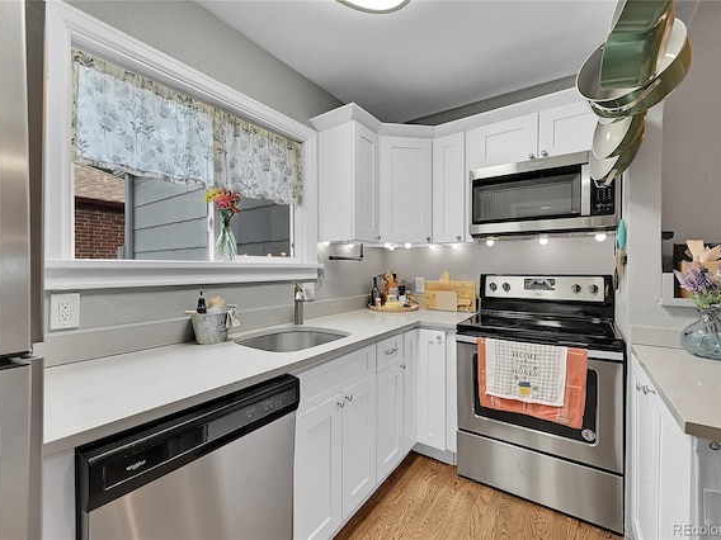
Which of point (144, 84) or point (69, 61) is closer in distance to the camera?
point (69, 61)

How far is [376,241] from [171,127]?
1494 millimetres

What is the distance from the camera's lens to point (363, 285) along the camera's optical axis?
3.06 metres

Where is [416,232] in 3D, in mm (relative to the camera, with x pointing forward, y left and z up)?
(2774, -425, 286)

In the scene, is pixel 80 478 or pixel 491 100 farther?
pixel 491 100

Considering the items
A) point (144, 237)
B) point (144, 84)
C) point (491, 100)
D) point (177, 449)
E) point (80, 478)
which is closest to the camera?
point (80, 478)

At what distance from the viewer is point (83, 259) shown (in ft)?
4.44

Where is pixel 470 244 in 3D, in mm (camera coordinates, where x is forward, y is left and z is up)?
(2920, -871, 208)

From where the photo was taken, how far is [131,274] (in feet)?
4.87

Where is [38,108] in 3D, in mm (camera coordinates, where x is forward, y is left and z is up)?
(570, 527, 264)

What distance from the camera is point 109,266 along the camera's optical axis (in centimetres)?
140

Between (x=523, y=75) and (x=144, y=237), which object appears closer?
(x=144, y=237)

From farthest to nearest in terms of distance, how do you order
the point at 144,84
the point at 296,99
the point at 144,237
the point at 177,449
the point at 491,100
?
the point at 491,100 > the point at 296,99 > the point at 144,237 > the point at 144,84 > the point at 177,449

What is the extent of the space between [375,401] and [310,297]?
86 cm

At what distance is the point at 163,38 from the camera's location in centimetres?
164

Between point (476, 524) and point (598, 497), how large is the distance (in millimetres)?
599

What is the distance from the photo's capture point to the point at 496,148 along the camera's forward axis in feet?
8.21

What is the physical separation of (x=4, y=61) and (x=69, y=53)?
111 centimetres

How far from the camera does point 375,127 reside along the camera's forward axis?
2646 millimetres

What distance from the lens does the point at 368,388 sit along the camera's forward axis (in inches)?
73.7

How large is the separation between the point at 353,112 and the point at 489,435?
216cm

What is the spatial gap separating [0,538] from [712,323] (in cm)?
207

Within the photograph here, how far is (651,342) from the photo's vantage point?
1.62 metres
